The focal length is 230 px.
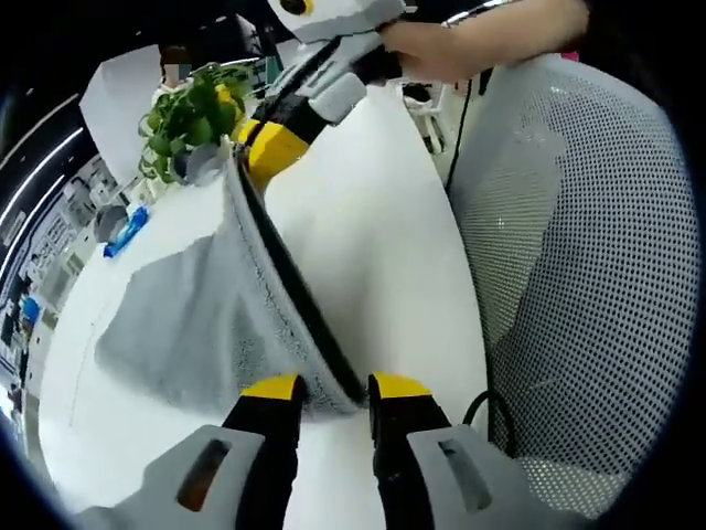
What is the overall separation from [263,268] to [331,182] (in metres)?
0.228

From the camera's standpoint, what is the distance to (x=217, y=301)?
19.0cm

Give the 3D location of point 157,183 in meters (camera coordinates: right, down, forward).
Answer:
(-0.561, -0.251, 0.491)

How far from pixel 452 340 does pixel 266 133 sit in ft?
0.582

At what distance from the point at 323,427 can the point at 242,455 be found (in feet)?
0.299

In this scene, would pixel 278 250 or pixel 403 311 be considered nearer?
pixel 278 250

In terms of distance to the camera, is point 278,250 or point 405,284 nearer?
point 278,250

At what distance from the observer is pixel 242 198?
0.108 metres

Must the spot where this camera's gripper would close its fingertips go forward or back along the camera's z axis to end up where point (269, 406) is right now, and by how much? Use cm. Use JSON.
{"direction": "back", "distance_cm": 5.0}

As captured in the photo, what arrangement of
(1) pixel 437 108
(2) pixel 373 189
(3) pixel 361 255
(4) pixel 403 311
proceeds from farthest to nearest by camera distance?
(1) pixel 437 108, (2) pixel 373 189, (3) pixel 361 255, (4) pixel 403 311

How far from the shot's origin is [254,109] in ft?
1.800

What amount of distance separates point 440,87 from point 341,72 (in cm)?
107.5

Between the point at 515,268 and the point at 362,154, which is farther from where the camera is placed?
the point at 362,154

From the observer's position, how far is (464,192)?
8.25 inches

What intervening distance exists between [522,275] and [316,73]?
7.18 inches

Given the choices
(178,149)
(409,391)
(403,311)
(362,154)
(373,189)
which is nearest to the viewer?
(409,391)

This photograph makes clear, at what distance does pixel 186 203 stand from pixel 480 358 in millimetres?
545

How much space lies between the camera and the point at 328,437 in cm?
11.4

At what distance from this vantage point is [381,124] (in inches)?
17.60

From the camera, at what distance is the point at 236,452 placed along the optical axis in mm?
43

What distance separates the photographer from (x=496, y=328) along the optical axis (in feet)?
0.435

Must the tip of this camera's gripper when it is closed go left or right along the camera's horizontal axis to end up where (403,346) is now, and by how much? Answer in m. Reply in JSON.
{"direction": "right", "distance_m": 0.040}

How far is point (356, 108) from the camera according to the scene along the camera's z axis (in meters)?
0.604

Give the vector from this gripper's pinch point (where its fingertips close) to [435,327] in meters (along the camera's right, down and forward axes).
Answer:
(0.064, -0.010, 0.024)

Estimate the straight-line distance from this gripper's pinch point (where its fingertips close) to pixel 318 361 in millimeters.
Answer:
31

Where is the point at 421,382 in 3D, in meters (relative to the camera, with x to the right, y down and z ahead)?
(0.047, 0.070, 0.126)

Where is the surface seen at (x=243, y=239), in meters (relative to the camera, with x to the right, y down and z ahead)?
(-0.053, -0.015, 0.112)
